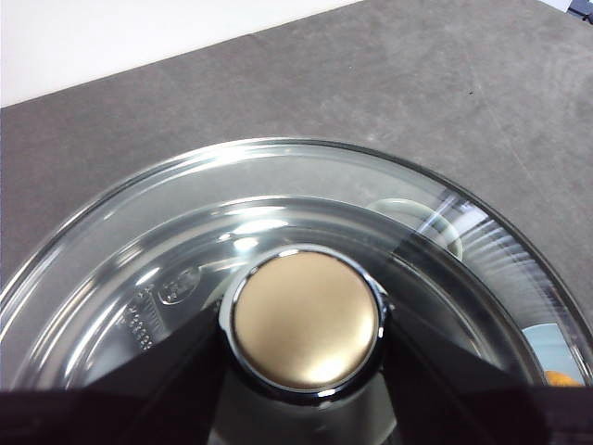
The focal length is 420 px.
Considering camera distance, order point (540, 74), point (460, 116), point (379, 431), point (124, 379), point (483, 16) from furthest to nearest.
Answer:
point (483, 16) > point (540, 74) > point (460, 116) > point (379, 431) > point (124, 379)

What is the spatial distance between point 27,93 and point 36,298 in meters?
0.463

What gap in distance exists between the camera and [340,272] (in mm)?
109

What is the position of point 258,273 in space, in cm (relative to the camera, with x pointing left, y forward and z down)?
(1.2, 10.9, 1.3)

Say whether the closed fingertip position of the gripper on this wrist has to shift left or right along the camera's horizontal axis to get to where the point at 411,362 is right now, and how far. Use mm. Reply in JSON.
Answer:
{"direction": "right", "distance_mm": 25}

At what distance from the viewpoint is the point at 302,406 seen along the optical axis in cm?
9.6

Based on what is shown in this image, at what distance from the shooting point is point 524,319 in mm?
166

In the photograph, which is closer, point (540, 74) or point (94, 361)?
point (94, 361)

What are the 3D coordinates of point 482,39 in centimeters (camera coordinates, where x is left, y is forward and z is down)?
(-29.5, 69.8, -30.4)

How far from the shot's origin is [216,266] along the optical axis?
0.175 meters

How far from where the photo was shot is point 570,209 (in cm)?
46.5

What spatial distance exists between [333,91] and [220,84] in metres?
0.155

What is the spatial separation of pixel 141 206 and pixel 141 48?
472mm

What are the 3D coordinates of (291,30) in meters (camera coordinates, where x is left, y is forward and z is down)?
(0.020, 0.683, -0.312)

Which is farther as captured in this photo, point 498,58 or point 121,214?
point 498,58

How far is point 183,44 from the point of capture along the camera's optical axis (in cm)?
60.3

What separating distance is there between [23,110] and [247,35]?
1.095ft

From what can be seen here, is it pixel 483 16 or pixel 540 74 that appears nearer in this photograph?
pixel 540 74

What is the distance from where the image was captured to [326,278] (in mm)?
108

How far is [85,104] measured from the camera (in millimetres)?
526

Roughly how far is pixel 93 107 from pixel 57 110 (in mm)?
40

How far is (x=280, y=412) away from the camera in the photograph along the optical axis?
4.33 inches

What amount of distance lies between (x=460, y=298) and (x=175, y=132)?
423 millimetres

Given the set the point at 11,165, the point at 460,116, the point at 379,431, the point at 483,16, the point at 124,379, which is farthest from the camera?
the point at 483,16

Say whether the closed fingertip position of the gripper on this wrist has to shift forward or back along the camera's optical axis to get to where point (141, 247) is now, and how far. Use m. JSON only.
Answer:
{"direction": "forward", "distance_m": 0.041}

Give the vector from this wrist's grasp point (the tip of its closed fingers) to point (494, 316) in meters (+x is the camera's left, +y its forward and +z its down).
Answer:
(-0.074, 0.030, 0.009)

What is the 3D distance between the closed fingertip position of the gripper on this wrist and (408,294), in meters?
0.058
